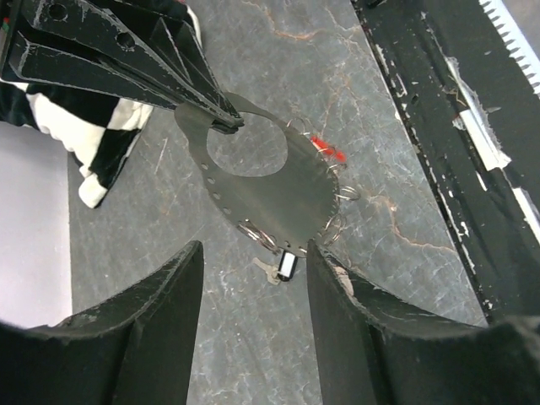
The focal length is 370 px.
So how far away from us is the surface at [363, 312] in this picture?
approximately 3.2 inches
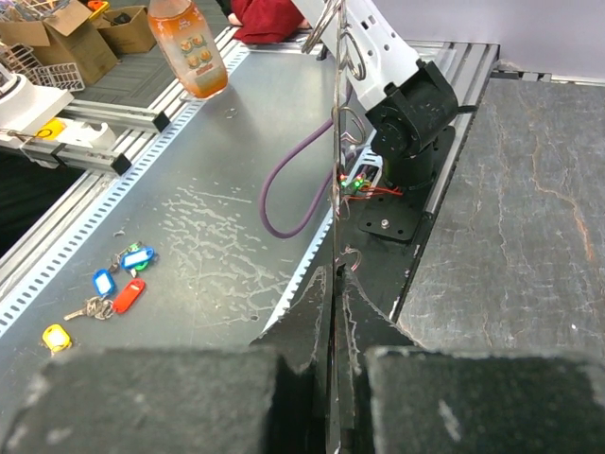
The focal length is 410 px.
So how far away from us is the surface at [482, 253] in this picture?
approximately 17.0 inches
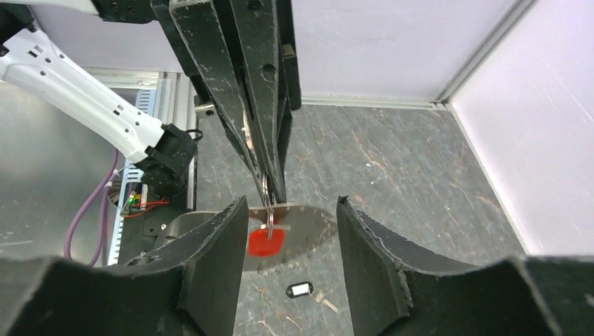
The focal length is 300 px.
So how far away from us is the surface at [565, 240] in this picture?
approximately 24.3 inches
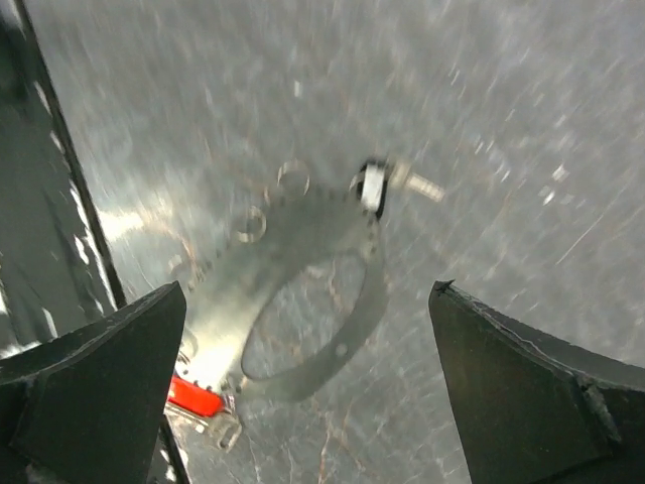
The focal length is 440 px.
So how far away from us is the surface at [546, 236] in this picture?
approximately 13.9 inches
